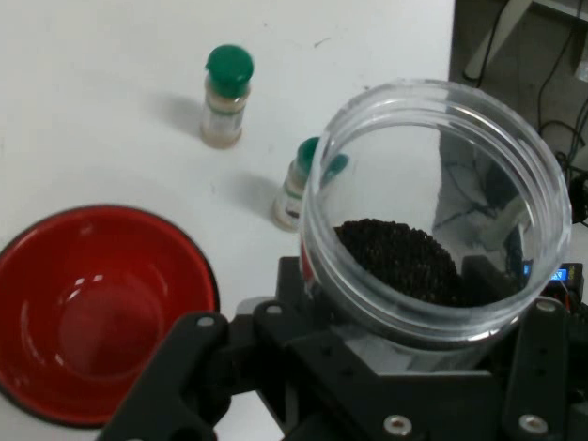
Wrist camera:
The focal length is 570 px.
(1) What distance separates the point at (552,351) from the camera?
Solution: That's 12.0 cm.
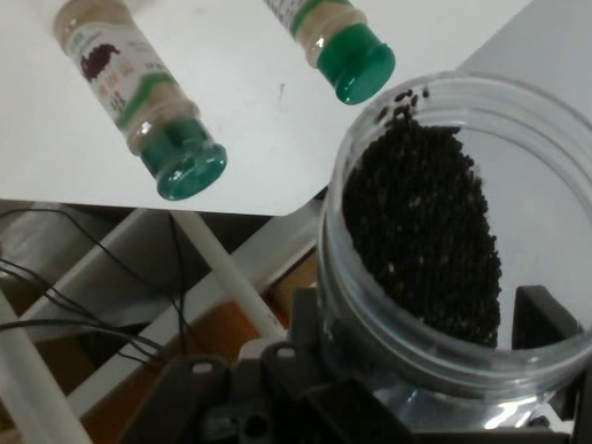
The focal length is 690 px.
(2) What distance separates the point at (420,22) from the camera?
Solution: That's 59.5 cm.
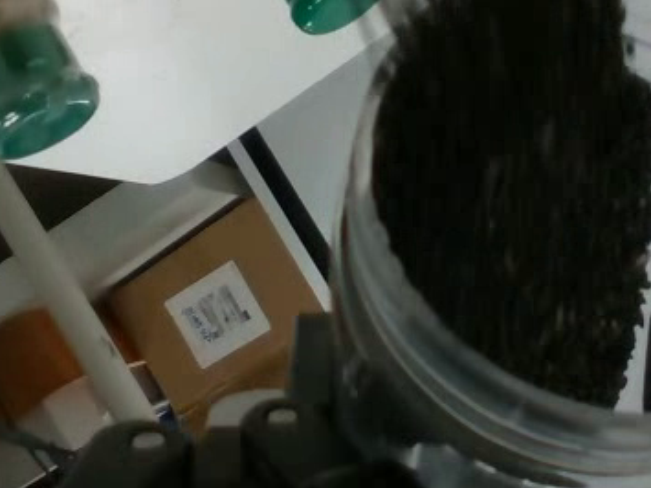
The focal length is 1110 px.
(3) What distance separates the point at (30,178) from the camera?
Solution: That's 133.3 cm.
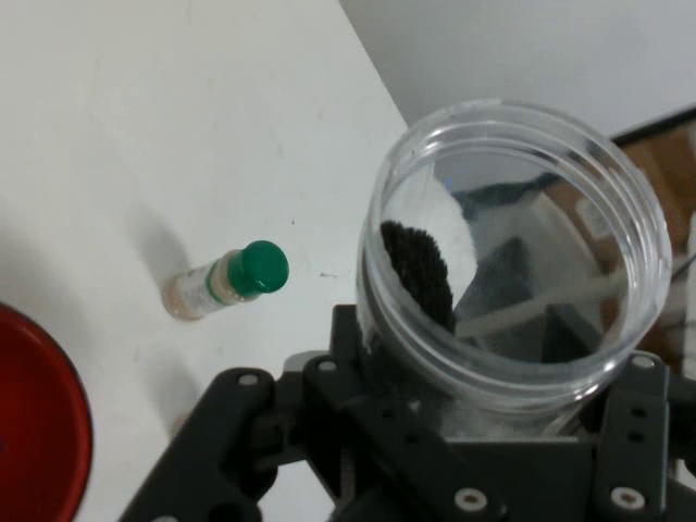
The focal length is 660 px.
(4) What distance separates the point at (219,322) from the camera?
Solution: That's 52.3 cm.
